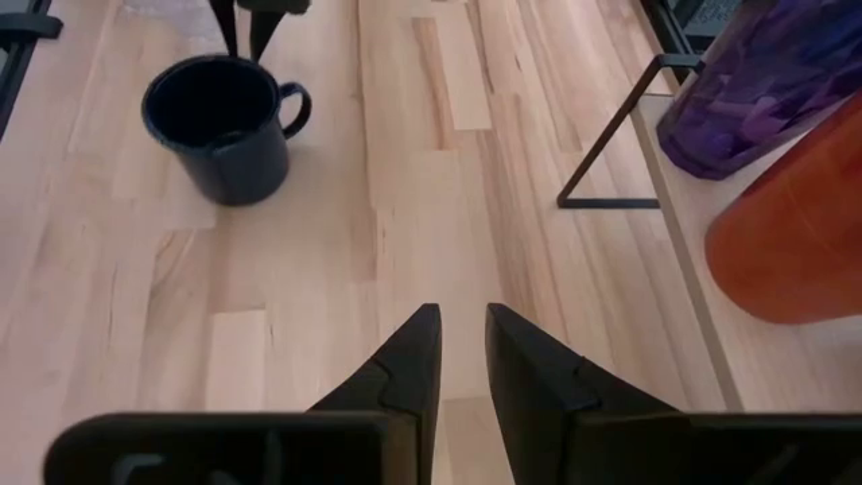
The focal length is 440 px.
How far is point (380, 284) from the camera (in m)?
0.382
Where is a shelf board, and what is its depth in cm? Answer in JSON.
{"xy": [788, 368], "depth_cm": 23.4}
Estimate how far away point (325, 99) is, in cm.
46.4
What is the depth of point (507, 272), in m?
0.401
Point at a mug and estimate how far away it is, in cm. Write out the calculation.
Position in the image: (213, 99)
Edge pixels: (193, 180), (250, 62)
Size in the image = √((250 − 193)² + (180 − 62)²) = 131 px
True size ≈ 10.7 cm
Depth = focal length × true size ÷ size in the image = 440 × 10.7 ÷ 131 = 35.9 cm
